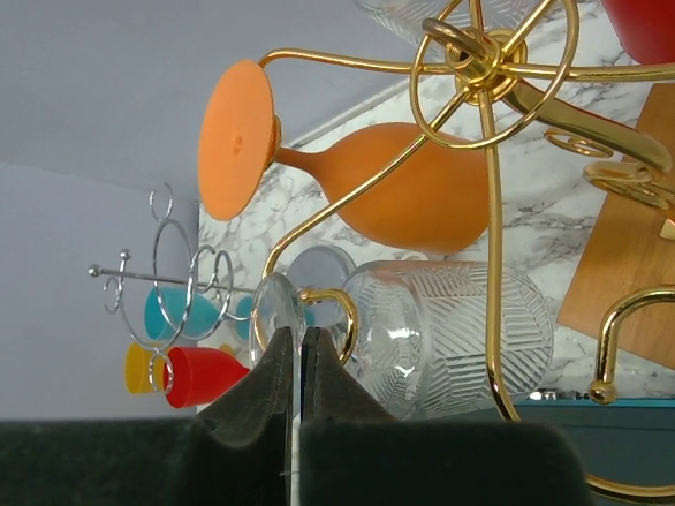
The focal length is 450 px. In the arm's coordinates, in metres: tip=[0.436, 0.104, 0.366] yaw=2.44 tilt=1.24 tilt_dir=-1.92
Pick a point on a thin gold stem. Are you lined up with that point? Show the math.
Thin gold stem: pixel (521, 31)
Going straight down, the gripper lands at: (615, 360)
Offset right in the image ≈ 0.069 m (measured parallel to the ground, though from here the point appears left of the landing spot)
Offset up in the image ≈ 0.090 m
Image right, in the arm's axes = (cos(yaw), sin(yaw)) = (cos(2.44), sin(2.44)) = (-0.764, 0.645)
Image up, in the arm's axes = (-sin(yaw), cos(yaw)) = (-0.645, -0.764)
Move = offset right × image right + offset up × image up = 0.069 × (-0.764, 0.645) + 0.090 × (-0.645, -0.764) = (-0.111, -0.024) m
New position = tip + move = (0.436, 0.104) + (-0.111, -0.024) = (0.325, 0.080) m
Distance to move = √((-0.111)² + (-0.024)²) = 0.114 m
Lined up (within 0.02 m)? 0.114 ≥ 0.02, so no
